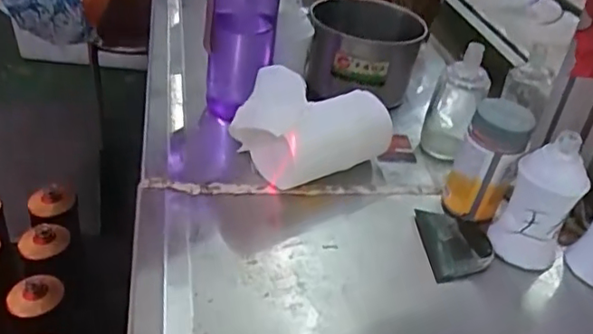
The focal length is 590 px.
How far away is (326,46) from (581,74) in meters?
0.273

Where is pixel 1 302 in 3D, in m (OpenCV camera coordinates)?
(-0.467, 0.215, 0.931)

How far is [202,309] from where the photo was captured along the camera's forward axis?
1.410 ft

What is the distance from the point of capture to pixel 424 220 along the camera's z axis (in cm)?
54.1

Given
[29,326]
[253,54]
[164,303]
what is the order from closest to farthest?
[164,303] < [253,54] < [29,326]

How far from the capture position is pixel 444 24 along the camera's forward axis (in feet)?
3.186

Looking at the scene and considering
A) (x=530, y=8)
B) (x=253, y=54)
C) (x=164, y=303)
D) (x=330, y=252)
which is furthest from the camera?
(x=530, y=8)

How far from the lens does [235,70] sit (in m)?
0.636

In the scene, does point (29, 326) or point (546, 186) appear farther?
point (29, 326)

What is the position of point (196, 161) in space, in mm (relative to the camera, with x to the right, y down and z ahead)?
(-112, -6, 654)

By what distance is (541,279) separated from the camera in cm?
52.1

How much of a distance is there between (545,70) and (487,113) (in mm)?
147

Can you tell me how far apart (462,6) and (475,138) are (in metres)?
0.533

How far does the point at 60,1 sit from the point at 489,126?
1.049 meters

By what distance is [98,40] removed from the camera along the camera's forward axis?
1.313m

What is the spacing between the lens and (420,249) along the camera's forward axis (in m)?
0.518

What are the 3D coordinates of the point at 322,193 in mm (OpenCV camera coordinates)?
(25, 25, 567)

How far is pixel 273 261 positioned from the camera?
478mm

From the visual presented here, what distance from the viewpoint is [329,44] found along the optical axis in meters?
0.664

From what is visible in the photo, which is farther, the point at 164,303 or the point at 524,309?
the point at 524,309

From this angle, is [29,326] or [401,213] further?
[29,326]

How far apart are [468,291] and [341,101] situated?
0.215 metres

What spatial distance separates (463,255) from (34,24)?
43.25 inches
